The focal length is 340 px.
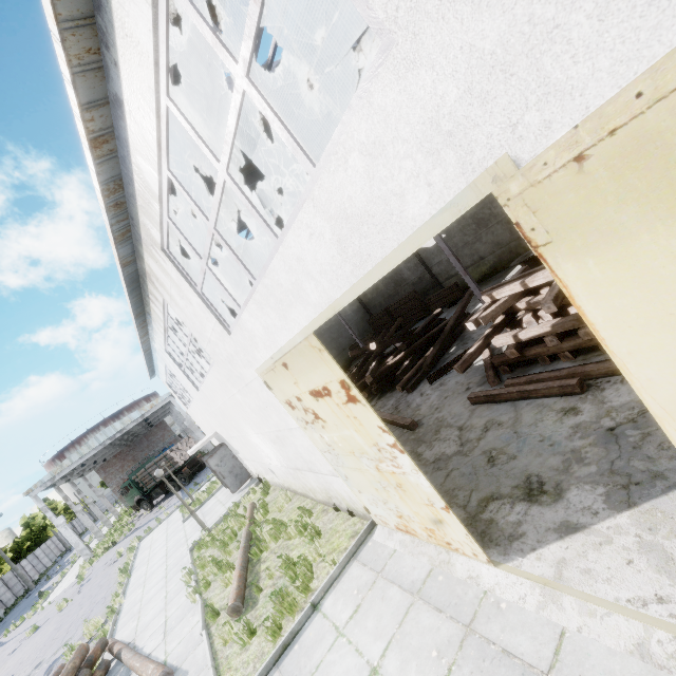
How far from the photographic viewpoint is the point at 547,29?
4.56ft

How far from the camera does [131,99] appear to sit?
402 centimetres

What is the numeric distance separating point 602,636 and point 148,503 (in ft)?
126

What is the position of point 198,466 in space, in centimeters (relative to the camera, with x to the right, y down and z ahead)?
(-1311, 1202, 3166)

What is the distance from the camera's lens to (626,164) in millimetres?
1229

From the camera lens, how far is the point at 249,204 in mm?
3680

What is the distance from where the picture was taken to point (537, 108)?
1552mm

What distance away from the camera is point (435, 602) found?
4652 mm

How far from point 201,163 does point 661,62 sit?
302 inches

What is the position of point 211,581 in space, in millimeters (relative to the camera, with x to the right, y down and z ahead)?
(-3729, 7192, 9984)

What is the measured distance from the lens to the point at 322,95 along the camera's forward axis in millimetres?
8594

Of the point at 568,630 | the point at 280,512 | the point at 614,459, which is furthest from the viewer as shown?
the point at 280,512

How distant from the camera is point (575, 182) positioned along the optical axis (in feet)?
4.64

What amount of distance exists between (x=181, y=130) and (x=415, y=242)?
18.3 ft

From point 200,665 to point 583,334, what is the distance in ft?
33.6

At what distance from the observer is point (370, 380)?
1239cm

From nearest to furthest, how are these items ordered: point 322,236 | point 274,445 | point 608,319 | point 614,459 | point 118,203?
point 608,319, point 322,236, point 614,459, point 118,203, point 274,445

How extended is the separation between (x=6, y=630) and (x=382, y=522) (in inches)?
1505

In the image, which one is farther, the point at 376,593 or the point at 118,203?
the point at 118,203

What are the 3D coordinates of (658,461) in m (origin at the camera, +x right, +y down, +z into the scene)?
(3.96, 1.52, 4.18)

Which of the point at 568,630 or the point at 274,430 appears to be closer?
the point at 568,630

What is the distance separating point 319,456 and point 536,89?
6.77 metres

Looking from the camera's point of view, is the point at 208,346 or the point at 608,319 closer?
the point at 608,319
